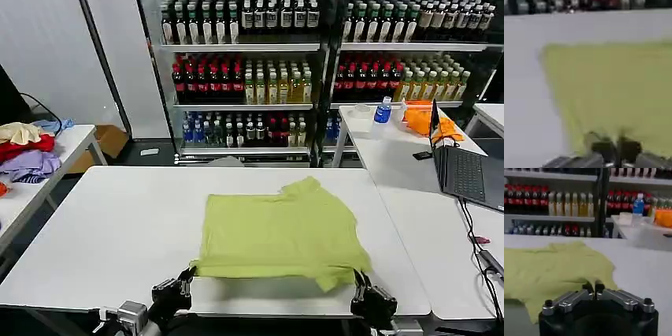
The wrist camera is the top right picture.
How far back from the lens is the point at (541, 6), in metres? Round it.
~1.44 metres

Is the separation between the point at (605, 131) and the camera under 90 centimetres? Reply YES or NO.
YES

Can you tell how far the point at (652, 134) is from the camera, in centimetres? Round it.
~39 centimetres

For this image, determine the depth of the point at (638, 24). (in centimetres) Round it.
~68 centimetres

